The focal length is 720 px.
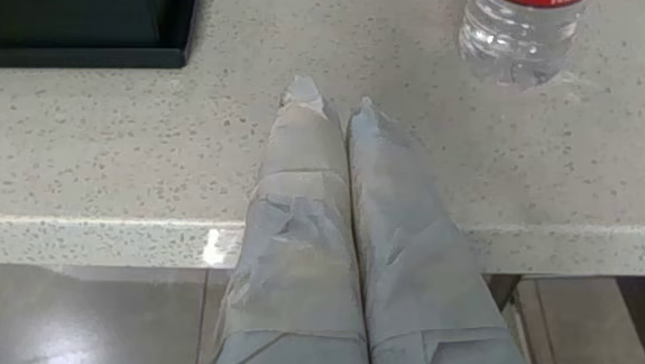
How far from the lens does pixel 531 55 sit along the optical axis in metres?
0.408

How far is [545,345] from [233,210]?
101.8 cm

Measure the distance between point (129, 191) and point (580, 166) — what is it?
9.36 inches

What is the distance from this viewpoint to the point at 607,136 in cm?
40.3

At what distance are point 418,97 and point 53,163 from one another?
207mm

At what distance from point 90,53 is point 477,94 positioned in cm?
22.6

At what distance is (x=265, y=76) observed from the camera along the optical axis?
425 mm

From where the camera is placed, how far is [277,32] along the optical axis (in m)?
0.451

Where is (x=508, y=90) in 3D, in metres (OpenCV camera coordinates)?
(0.106, -0.053, 0.425)

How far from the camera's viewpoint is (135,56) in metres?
0.418

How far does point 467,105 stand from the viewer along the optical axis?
416 mm

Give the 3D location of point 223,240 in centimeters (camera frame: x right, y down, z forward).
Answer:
(-5.1, 3.0, 36.6)

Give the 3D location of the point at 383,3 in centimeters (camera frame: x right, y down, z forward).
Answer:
(3.8, -11.6, 47.2)

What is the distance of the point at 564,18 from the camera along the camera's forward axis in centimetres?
38.8

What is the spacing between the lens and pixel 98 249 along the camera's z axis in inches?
14.52

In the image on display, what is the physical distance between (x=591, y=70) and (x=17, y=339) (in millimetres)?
1194

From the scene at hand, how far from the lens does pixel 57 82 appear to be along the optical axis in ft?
1.369

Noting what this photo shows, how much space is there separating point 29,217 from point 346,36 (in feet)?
0.709
